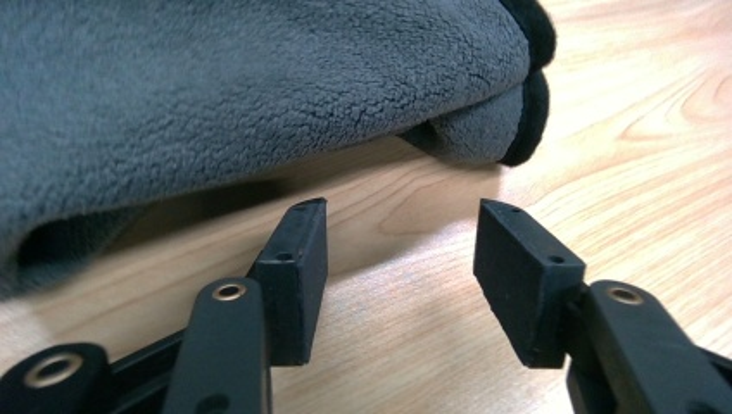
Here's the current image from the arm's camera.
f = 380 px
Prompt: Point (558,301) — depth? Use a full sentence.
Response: Measured from the camera, point (558,301) is 0.071 meters away.

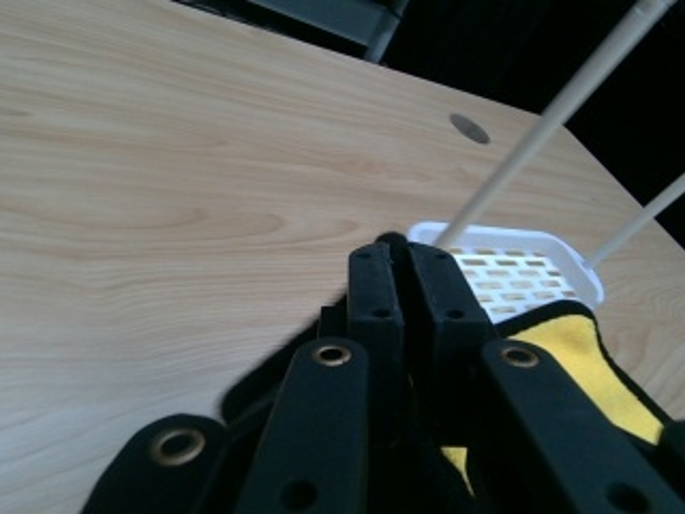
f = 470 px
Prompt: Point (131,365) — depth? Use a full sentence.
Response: Measured from the camera, point (131,365) is 0.169 meters away.

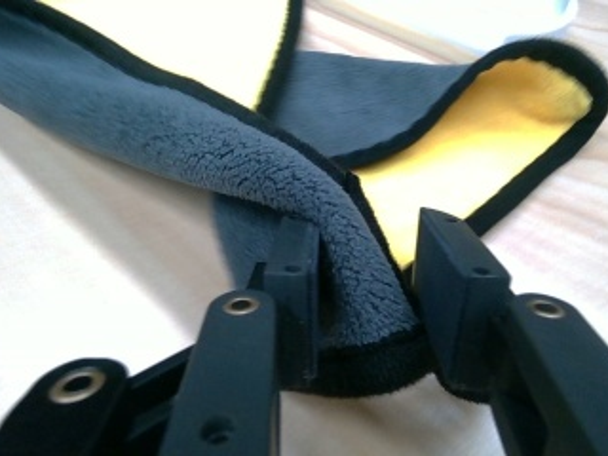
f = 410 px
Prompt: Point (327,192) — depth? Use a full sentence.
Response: Measured from the camera, point (327,192) is 0.109 meters away.

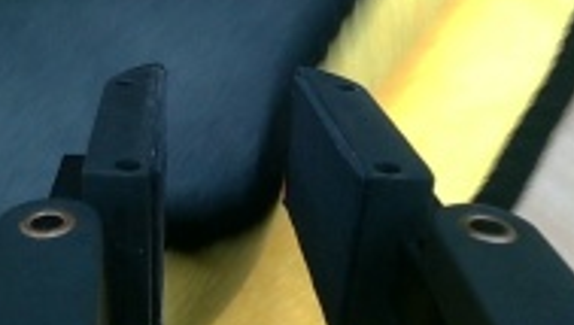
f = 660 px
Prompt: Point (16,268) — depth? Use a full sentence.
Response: Measured from the camera, point (16,268) is 0.061 meters away.

